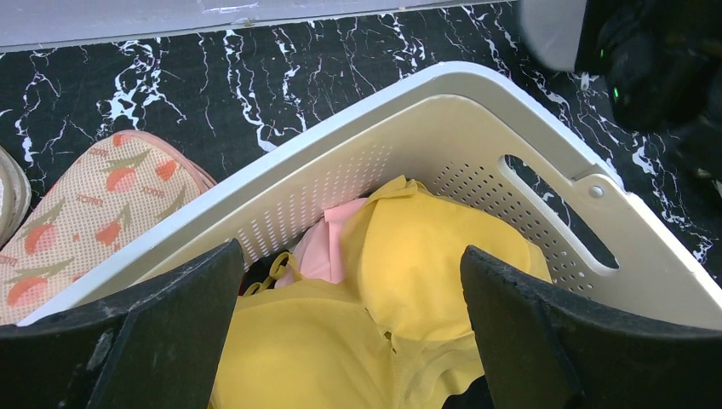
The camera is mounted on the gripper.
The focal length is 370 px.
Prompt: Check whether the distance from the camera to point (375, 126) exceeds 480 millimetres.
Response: No

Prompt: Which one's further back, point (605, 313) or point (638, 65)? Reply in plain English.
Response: That's point (638, 65).

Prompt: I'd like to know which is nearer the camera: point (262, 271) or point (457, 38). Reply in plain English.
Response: Point (262, 271) is the nearer one.

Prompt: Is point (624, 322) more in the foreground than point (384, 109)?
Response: Yes

